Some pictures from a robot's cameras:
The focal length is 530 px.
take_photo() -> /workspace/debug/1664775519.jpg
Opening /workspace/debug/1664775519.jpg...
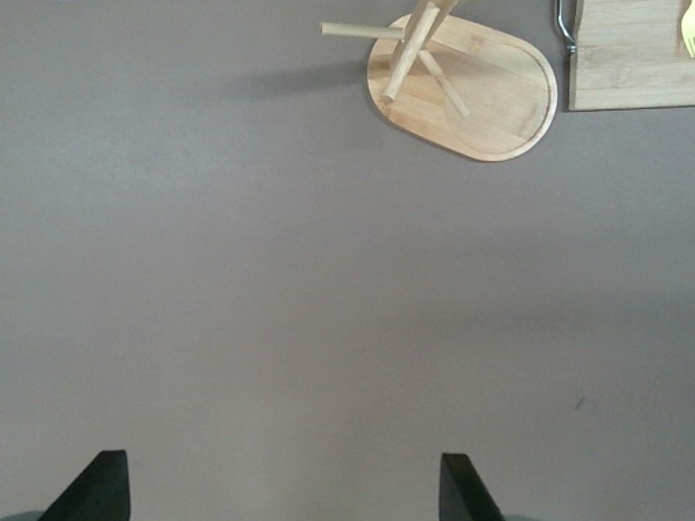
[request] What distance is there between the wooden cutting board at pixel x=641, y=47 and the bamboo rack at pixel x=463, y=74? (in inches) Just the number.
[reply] 7.6
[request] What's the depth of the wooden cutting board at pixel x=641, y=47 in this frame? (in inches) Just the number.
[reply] 23.8
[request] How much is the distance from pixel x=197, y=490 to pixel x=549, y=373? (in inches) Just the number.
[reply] 19.0
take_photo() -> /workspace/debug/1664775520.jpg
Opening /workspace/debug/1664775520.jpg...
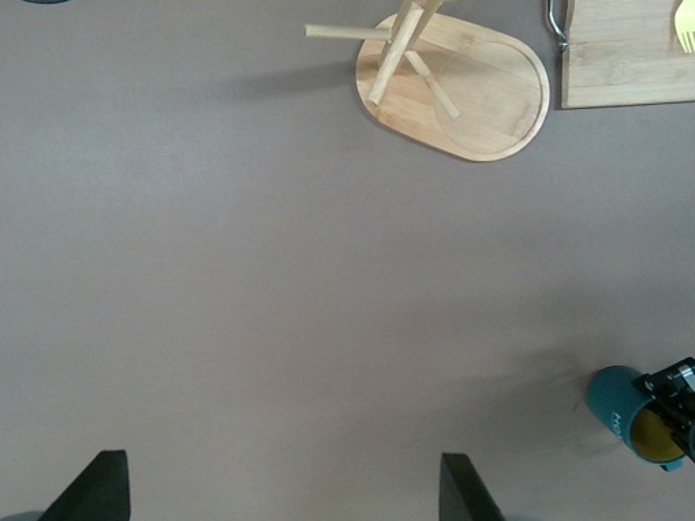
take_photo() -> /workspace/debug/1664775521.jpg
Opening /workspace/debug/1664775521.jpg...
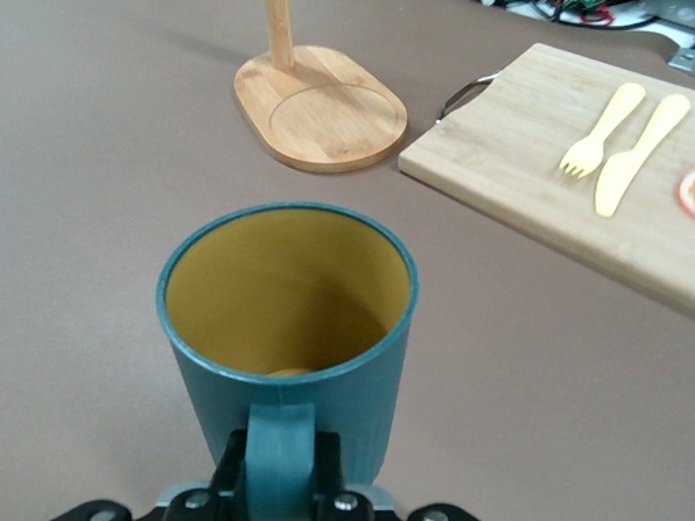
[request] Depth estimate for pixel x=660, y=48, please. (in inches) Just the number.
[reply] 22.5
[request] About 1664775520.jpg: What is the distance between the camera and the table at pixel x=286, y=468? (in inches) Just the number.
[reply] 26.4
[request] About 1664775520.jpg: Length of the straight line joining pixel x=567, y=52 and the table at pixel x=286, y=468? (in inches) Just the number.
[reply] 23.3
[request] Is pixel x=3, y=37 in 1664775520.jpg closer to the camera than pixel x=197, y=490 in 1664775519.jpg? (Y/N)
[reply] Y
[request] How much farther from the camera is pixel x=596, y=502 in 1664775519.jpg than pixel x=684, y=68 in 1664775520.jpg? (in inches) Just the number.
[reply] 4.0
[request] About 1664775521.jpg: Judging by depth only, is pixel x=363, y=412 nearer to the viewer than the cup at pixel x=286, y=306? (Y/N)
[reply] Y
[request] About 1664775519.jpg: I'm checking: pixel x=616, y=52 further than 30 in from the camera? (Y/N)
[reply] N
